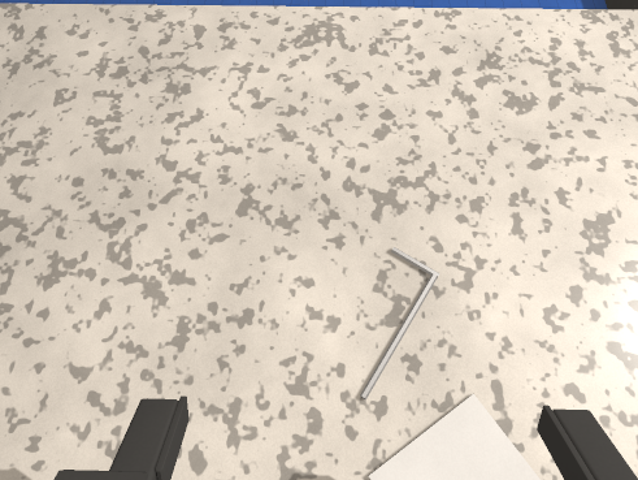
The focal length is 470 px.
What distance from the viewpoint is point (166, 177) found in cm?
25.8

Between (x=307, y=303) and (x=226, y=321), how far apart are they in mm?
40

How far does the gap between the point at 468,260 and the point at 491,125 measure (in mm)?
87

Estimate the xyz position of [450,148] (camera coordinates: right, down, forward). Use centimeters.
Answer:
(7.4, -5.2, 26.6)

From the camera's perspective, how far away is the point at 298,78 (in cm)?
28.7

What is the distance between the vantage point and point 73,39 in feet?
0.986

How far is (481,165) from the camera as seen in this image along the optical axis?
262 millimetres

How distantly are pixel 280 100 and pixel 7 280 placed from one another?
0.176m

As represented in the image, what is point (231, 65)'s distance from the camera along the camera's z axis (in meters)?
0.291

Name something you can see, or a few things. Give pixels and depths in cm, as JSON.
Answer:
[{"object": "tile", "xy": [464, 476], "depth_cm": 20.0}, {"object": "hex key", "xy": [406, 321], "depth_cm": 22.4}]

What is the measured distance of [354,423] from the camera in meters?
0.210

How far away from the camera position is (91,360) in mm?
219

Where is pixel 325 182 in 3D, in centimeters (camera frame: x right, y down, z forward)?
(0.3, -3.1, 25.7)

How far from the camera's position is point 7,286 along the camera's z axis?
0.233 m

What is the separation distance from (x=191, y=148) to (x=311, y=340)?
0.128 metres
